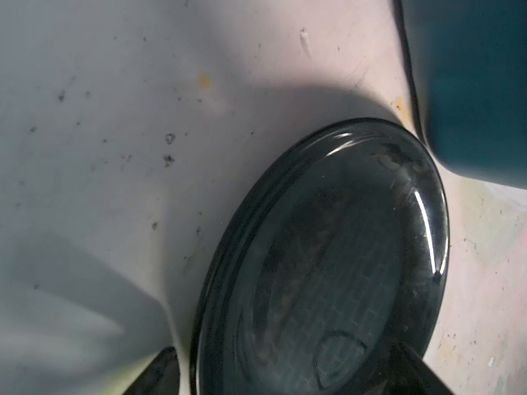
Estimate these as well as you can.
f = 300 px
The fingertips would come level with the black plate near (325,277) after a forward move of 3 cm.
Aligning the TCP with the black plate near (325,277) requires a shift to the right.
